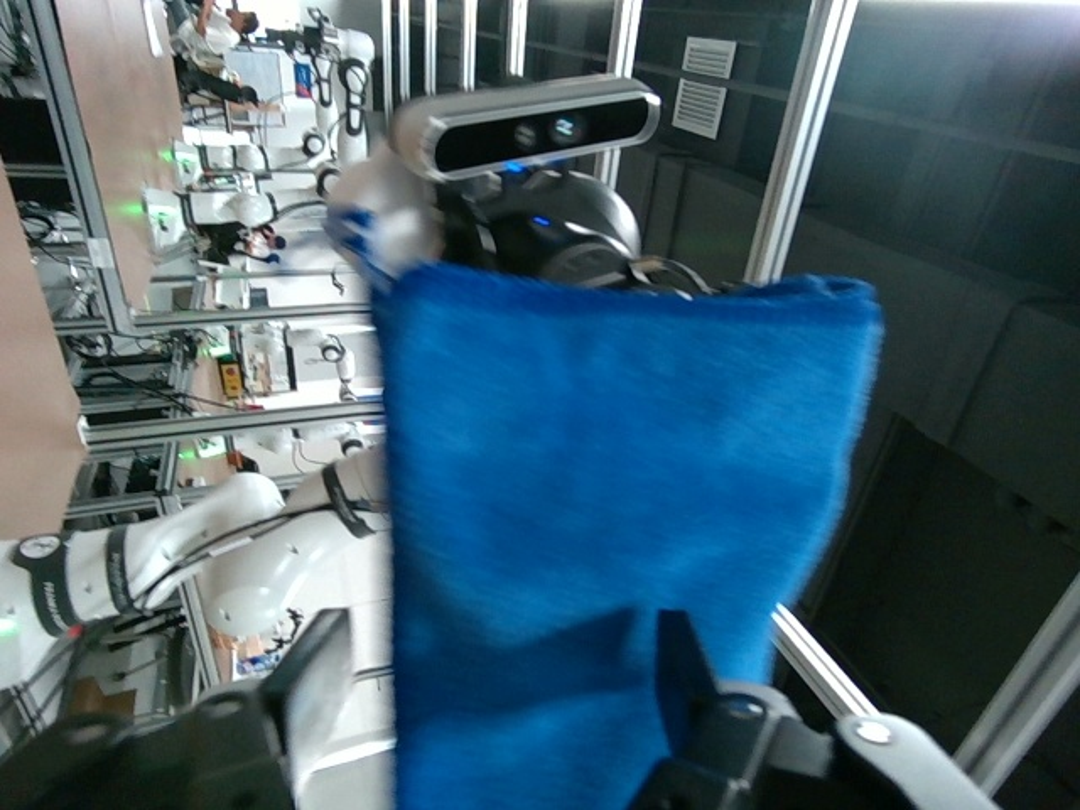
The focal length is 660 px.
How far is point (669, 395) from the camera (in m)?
0.141
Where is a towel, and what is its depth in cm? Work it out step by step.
Location: (610, 459)
Edge pixels: (395, 537), (827, 537)
Apparent span = 827 - 395 = 432 px
Physical span: about 10.1 cm
Depth = focal length * physical span / apparent span = 660 * 10.1 / 432 = 15.4 cm
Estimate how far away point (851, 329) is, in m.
0.146
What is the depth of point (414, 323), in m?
0.126
